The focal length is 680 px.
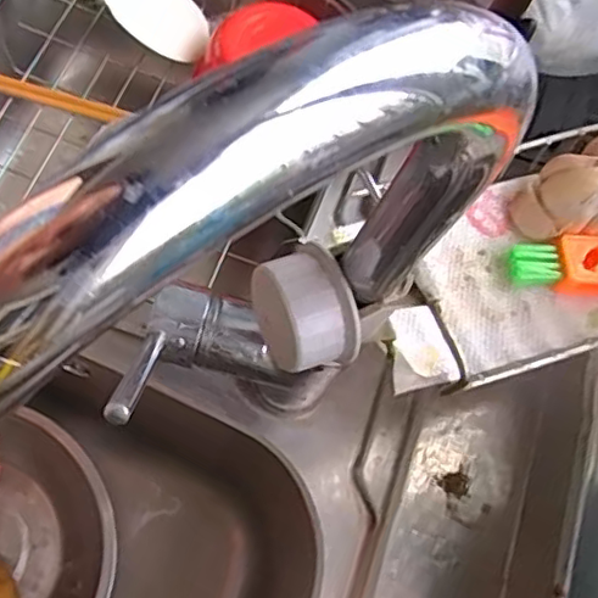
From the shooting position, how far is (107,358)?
1.321ft

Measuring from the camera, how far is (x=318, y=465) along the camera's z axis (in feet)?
1.35

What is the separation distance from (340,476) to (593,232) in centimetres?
18.5

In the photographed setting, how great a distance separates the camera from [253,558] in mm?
531

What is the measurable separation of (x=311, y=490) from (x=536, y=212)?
19.2cm

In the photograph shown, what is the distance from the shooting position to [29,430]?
49.7 centimetres

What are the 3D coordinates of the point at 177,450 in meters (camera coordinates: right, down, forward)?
(-0.099, 0.121, 0.536)

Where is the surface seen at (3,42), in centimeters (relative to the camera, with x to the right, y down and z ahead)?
(-25.0, -21.7, 54.0)

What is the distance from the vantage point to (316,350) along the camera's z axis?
0.28 metres

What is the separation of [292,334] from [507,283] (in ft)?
0.45

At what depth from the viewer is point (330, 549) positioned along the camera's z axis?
0.39 meters

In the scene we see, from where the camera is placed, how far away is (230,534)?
0.53 metres

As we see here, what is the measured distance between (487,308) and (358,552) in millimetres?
154

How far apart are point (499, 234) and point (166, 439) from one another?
301 mm

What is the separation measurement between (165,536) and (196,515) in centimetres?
3.1

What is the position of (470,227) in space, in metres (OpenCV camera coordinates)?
(0.083, -0.036, 0.367)

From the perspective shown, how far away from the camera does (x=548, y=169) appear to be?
0.36 meters

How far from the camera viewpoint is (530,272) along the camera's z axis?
0.35m
